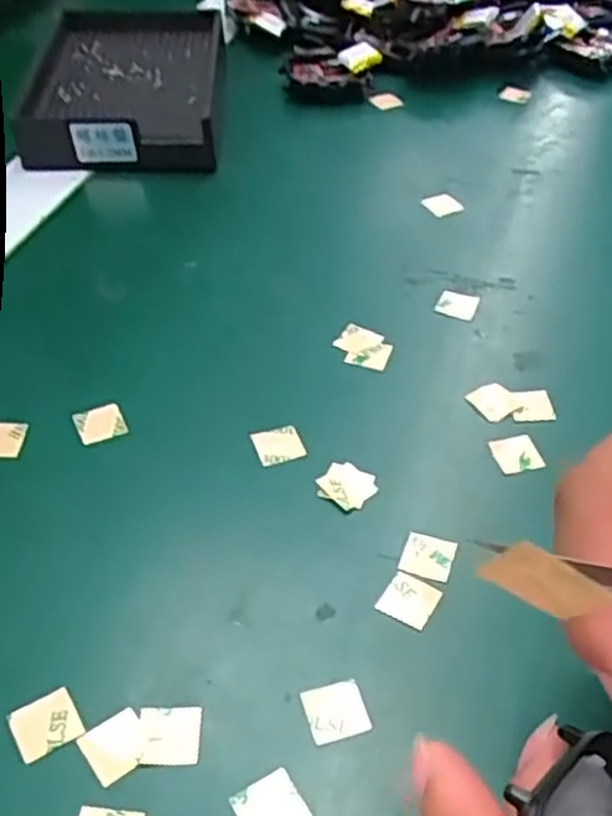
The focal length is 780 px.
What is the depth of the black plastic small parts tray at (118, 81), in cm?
40.4
